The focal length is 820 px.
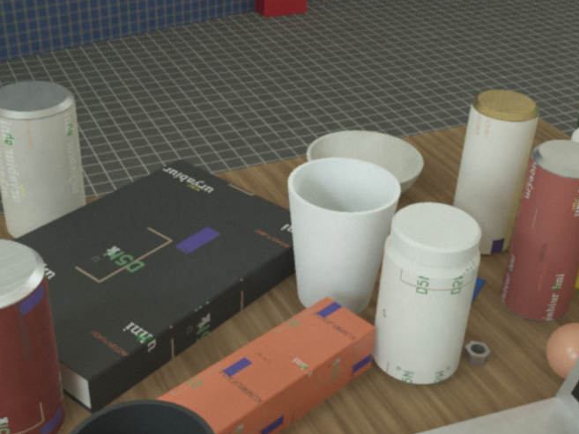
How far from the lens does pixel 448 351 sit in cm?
54.6

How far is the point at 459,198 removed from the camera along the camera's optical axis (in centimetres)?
68.4

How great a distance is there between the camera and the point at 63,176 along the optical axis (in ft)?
2.154

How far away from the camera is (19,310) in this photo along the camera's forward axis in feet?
1.449

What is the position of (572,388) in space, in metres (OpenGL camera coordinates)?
(0.185, -0.112, -0.533)

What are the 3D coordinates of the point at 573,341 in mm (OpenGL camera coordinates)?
(192, -84, -553)

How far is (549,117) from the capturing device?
9.198 ft

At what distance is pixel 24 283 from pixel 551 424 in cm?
33.4

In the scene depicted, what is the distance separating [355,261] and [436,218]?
8.0cm

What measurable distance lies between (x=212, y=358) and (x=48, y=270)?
14.1 centimetres

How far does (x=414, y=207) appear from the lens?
0.539 metres

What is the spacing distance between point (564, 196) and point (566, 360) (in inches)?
4.40

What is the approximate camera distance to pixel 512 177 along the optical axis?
65.4 cm

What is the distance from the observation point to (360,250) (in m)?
0.580

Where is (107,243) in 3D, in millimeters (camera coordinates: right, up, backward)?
(-142, -21, -639)

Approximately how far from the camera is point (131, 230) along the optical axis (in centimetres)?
65.6

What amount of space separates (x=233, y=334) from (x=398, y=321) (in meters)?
0.130
